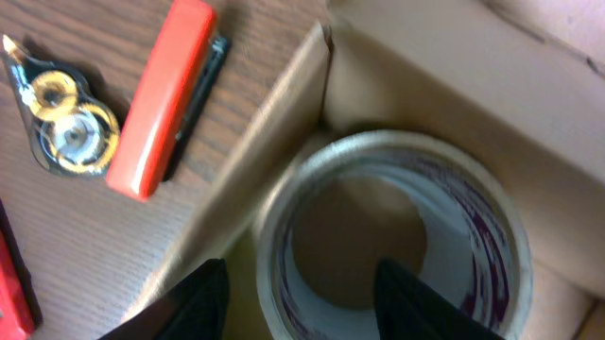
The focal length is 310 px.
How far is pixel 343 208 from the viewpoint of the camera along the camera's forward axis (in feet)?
0.572

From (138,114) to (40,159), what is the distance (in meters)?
0.082

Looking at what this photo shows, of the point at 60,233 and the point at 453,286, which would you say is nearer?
the point at 453,286

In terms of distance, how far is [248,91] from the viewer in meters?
0.182

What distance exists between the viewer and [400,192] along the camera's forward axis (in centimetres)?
17.4

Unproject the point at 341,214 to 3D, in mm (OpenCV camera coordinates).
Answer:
(24, 26, 174)

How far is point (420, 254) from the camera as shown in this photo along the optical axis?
17.2 centimetres

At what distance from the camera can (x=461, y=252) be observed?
0.139 meters

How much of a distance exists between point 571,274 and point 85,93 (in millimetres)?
283

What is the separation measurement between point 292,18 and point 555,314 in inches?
8.87

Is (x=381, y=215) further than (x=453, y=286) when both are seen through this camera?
Yes

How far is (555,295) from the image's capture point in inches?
6.60

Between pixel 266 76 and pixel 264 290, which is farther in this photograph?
pixel 266 76

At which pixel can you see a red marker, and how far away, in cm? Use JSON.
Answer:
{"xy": [162, 94], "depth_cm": 14.2}

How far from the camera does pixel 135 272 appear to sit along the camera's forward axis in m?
0.175

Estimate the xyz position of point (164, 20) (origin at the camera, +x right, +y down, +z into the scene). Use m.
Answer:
(-0.083, -0.091, 0.187)

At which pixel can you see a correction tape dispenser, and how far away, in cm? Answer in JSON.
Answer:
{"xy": [61, 123], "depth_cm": 17.0}

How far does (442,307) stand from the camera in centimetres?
6.2

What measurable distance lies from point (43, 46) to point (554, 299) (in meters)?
0.333
